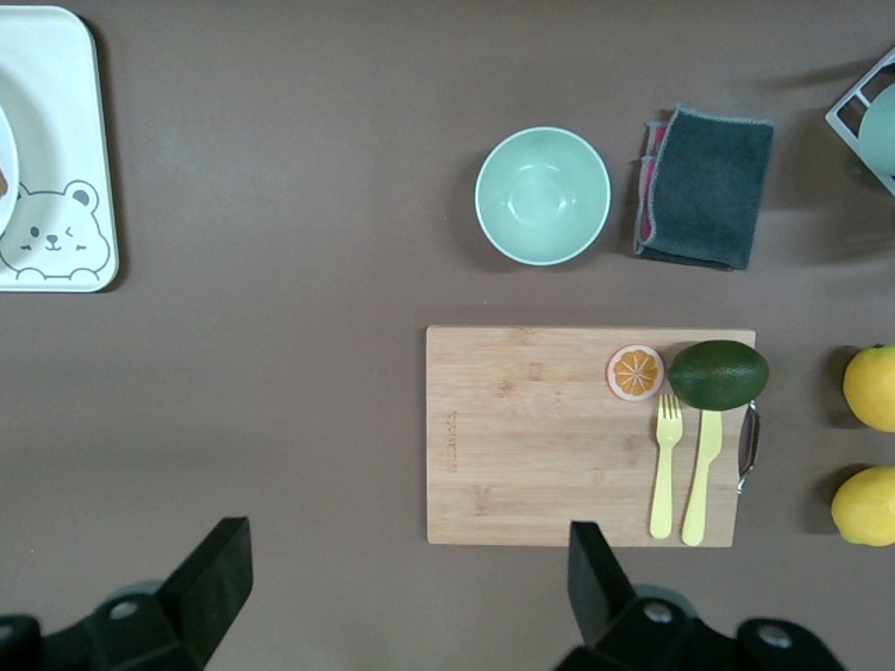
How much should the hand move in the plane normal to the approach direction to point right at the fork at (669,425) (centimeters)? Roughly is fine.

right: 24 centimeters, down: 7 centimeters

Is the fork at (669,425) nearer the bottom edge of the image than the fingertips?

no

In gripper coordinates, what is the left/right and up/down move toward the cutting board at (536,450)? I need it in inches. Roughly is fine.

right: 4 inches, down: 4 inches

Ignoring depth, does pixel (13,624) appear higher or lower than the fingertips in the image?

lower

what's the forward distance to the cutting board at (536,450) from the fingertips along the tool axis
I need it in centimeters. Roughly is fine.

39 centimeters

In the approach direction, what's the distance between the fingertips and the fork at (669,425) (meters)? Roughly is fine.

0.37 meters

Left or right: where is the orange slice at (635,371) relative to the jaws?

right

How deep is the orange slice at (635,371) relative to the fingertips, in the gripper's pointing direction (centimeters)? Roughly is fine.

38 centimeters

